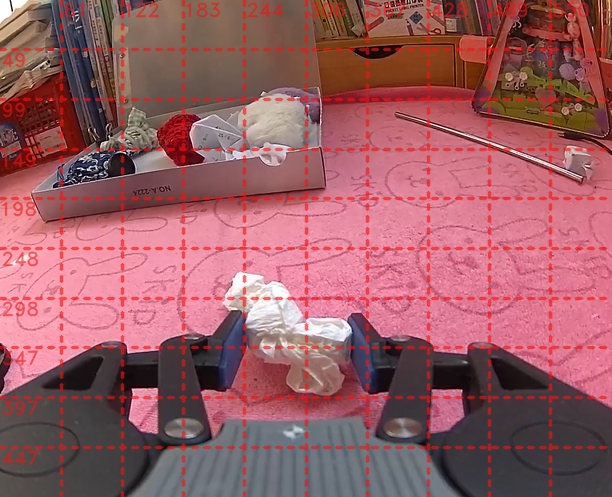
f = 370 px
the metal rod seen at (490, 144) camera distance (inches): 12.8
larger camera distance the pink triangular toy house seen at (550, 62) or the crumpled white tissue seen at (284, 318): pink triangular toy house
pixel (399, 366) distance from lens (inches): 3.3
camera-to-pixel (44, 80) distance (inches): 17.6
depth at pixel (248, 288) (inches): 5.9
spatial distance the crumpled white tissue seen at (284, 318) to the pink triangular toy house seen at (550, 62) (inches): 16.6
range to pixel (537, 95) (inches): 13.8
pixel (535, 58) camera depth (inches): 13.1
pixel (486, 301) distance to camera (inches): 7.0
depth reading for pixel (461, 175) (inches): 11.3
